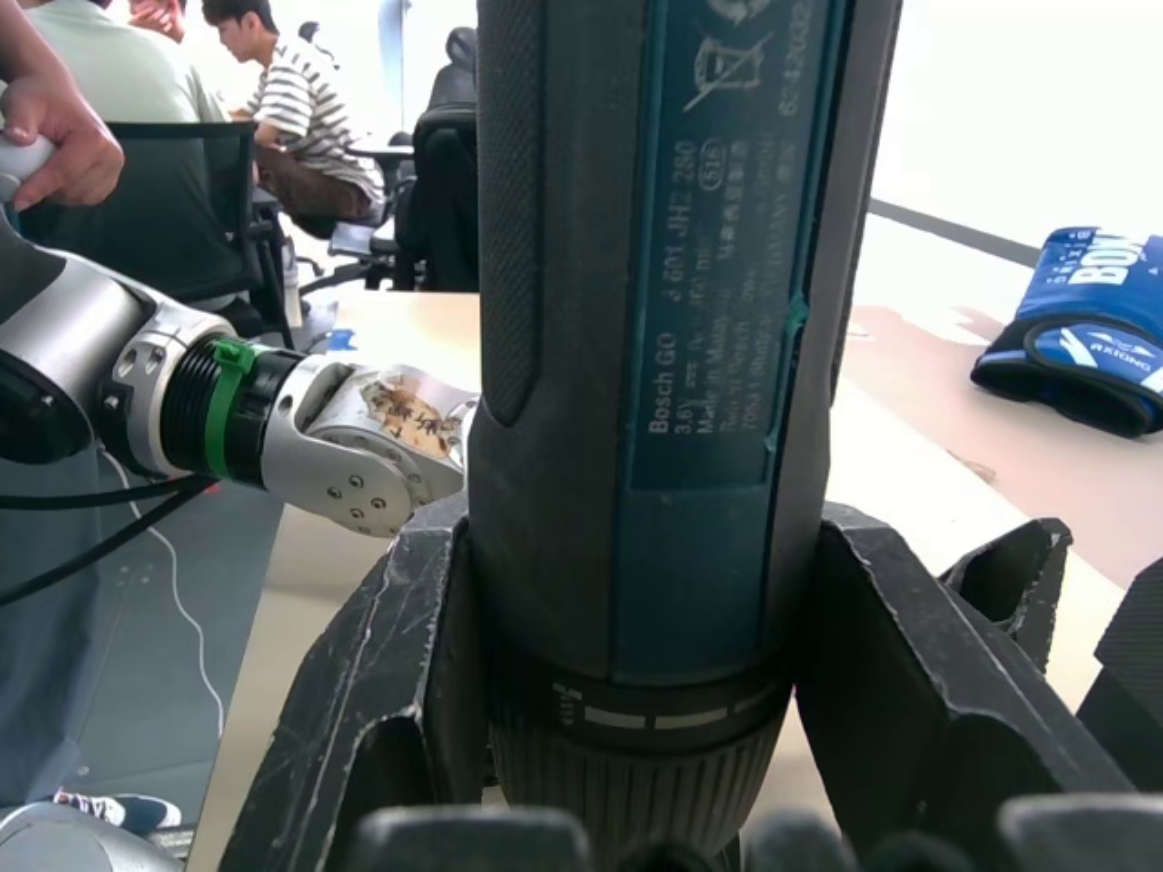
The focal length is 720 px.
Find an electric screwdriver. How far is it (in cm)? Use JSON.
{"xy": [676, 146], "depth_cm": 5.5}
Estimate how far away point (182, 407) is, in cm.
26.5
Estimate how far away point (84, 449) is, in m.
0.27
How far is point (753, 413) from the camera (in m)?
0.06
